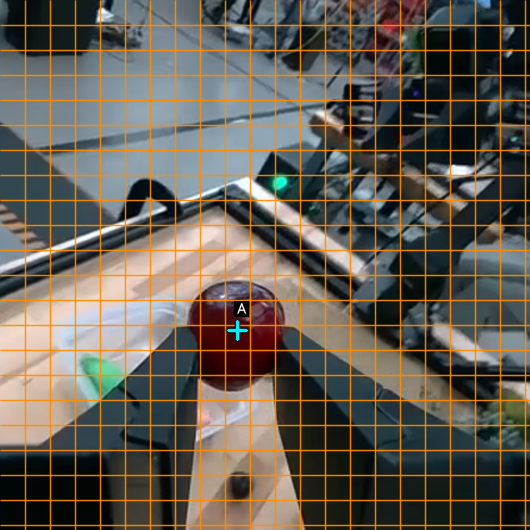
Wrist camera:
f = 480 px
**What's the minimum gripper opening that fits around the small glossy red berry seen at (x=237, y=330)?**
Best guess: 1.9 centimeters.

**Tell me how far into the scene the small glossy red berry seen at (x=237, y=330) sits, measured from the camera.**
It's about 9.5 centimeters away.

